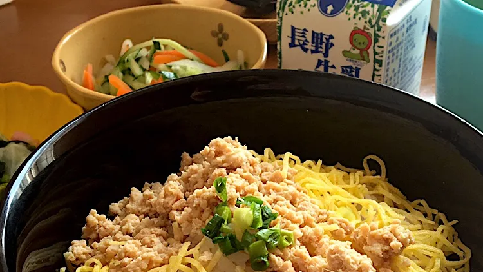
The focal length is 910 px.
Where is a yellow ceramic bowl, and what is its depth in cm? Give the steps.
Location: (147, 28)
Edges: (54, 55), (257, 28)
Size in pixels = sqrt((257 - 54)^2 + (55 - 28)^2) = 205 px
Physical size ≈ 11.5 cm
Distance from the camera = focal length * physical size / size in pixels = 910 * 11.5 / 205 = 51.0 cm
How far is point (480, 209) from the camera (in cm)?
35.8
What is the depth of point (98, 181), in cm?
38.3
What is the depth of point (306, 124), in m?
0.40
